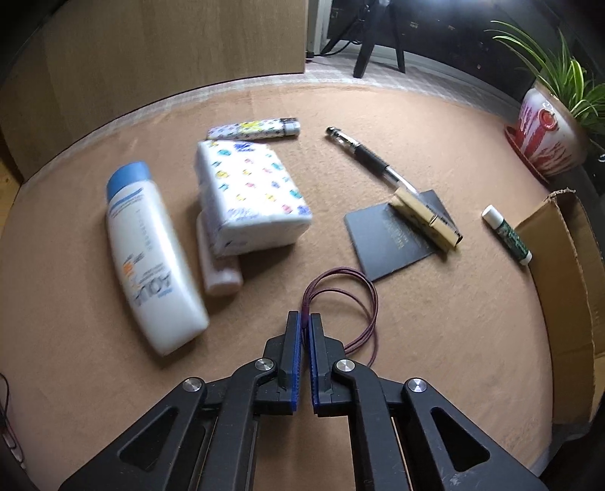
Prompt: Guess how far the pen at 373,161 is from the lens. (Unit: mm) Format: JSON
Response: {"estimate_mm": 173}

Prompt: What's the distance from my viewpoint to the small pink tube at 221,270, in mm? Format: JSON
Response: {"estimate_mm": 117}

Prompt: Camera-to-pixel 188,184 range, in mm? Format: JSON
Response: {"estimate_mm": 161}

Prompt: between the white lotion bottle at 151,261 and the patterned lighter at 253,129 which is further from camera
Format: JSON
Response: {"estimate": "patterned lighter"}

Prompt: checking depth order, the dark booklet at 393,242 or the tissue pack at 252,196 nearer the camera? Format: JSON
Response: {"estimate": "tissue pack"}

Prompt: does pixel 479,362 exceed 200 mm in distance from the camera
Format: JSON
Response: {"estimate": false}

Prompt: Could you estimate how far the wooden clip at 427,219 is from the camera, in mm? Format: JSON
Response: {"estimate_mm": 148}

